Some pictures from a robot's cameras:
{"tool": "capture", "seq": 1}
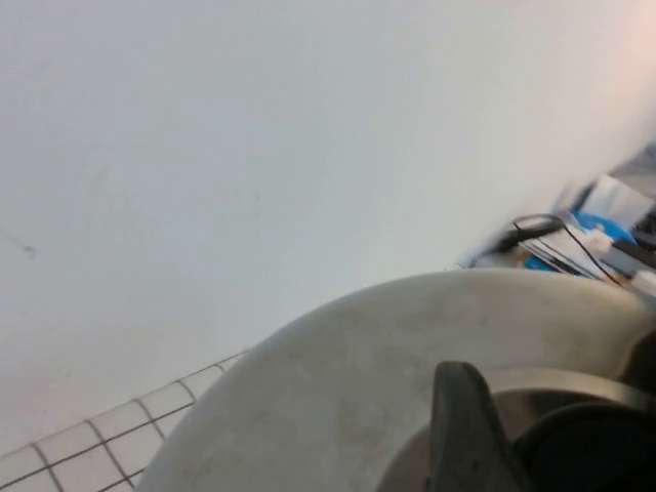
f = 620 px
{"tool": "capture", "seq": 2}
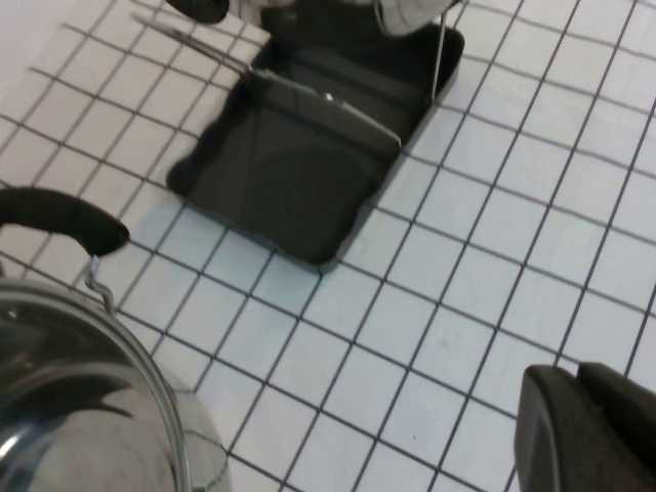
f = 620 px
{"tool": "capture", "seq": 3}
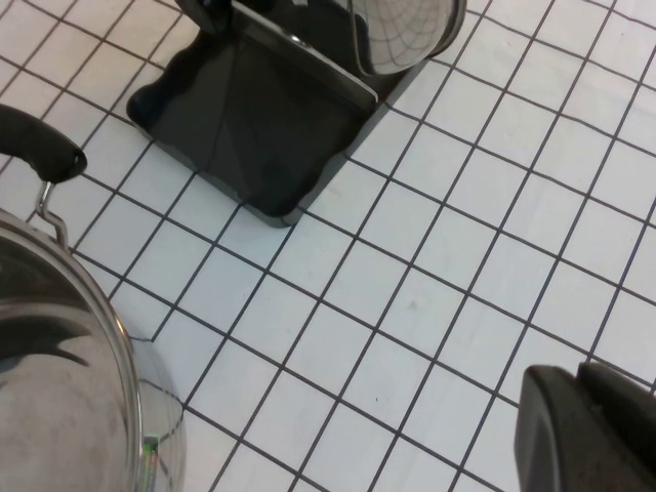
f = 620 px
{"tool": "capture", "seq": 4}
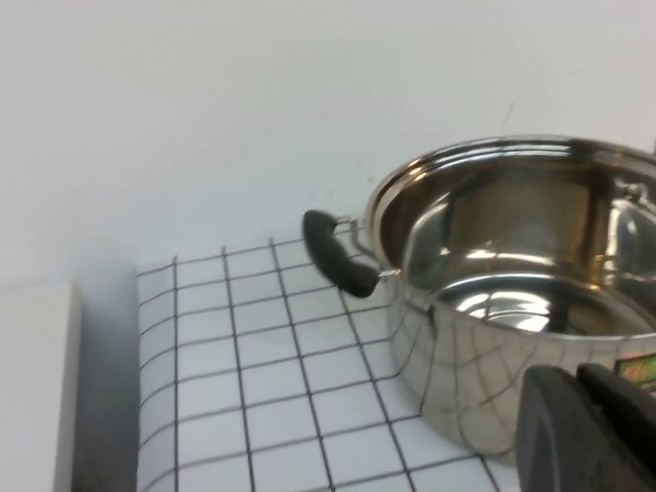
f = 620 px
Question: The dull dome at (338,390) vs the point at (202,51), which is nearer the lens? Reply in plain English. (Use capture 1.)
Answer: The dull dome at (338,390) is the nearer one.

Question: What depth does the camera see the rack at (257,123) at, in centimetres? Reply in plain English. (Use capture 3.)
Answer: Approximately 43.8 cm.

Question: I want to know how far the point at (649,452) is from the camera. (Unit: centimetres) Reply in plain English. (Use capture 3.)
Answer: Depth: 8.5 cm.

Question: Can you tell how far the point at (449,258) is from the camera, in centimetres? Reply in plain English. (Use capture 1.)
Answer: Somewhere near 105.7 cm.

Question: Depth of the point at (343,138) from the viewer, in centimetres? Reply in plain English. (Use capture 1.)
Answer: Depth: 63.1 cm.

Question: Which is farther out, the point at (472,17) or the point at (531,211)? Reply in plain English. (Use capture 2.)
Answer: The point at (472,17), I'd say.

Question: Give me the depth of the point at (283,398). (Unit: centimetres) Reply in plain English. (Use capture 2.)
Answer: Approximately 39.9 cm.

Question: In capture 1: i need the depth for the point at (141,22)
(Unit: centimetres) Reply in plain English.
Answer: I'd say 39.6 cm.

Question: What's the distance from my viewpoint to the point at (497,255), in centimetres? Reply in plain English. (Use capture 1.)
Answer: Its depth is about 139.8 cm.

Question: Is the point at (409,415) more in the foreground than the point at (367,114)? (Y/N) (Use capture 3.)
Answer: Y

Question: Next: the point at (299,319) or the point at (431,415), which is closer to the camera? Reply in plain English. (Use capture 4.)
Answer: The closer one is the point at (431,415).

